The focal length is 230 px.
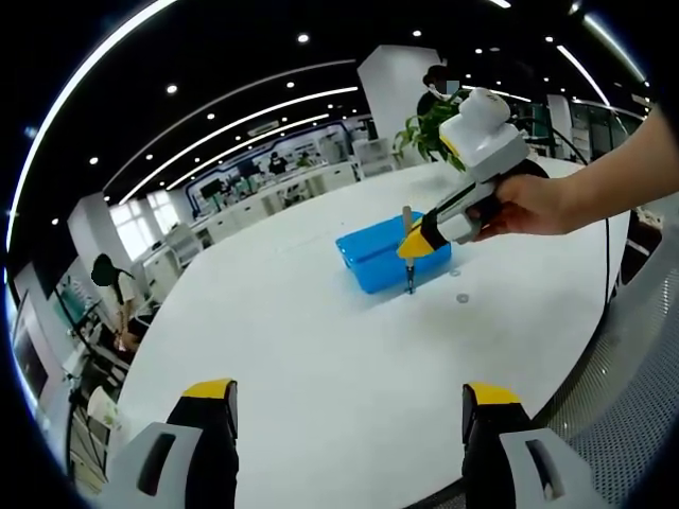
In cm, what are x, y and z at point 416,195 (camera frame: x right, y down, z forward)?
(20.3, -25.7, 65.9)

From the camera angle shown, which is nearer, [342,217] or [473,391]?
[473,391]

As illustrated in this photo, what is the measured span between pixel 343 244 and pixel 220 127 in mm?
5094

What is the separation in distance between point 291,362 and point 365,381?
0.099 m

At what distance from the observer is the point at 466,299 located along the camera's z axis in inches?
10.12

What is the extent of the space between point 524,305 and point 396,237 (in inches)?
10.22

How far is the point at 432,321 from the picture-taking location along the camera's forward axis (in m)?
0.247

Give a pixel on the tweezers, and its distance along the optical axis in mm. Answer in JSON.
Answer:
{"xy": [411, 278], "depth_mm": 276}

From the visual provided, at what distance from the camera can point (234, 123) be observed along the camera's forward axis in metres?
3.421

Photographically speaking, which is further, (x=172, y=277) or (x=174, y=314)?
(x=172, y=277)

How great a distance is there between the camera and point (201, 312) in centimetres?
42.9

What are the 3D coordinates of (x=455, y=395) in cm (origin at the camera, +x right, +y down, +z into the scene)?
(9.3, 10.7, 16.6)

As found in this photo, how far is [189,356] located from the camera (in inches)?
12.09

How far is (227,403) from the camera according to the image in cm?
7.3

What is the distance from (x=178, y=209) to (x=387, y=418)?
6.426m

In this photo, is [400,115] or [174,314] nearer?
[174,314]

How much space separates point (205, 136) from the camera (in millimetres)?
3304

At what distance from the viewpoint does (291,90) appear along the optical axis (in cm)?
321.0
